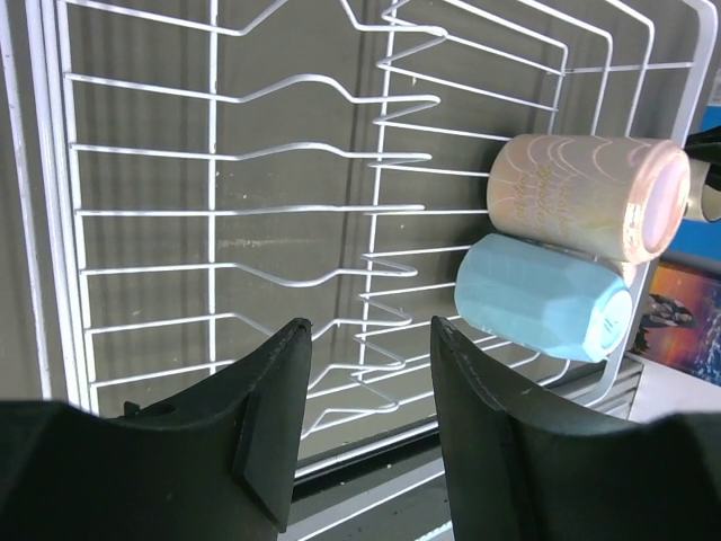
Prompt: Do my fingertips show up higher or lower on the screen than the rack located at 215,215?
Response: lower

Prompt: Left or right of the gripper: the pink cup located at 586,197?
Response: right

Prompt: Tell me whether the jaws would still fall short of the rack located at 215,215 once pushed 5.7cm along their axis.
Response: yes

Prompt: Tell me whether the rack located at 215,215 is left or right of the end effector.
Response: left

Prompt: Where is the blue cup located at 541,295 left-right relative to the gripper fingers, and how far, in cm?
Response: 12.0cm to the right

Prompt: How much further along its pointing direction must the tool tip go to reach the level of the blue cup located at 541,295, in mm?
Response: 103mm

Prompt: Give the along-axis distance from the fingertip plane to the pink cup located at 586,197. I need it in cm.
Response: 14.5cm

